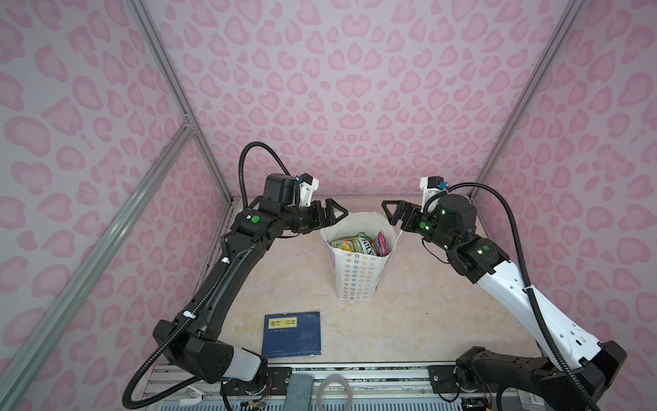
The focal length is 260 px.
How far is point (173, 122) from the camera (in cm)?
87.2
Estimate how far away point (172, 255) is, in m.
0.871
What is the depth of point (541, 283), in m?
0.885
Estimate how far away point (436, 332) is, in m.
0.841
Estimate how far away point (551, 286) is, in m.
0.840
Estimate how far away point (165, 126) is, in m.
0.825
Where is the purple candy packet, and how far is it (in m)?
(380, 247), 0.795 m
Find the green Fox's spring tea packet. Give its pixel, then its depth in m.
(363, 243), 0.842 m
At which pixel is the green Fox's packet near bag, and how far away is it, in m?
(356, 243), 0.843 m
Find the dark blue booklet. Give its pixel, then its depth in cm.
(299, 332), 82.7 cm
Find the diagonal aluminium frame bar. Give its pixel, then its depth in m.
(142, 189), 0.702 m
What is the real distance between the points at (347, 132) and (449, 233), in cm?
62.4
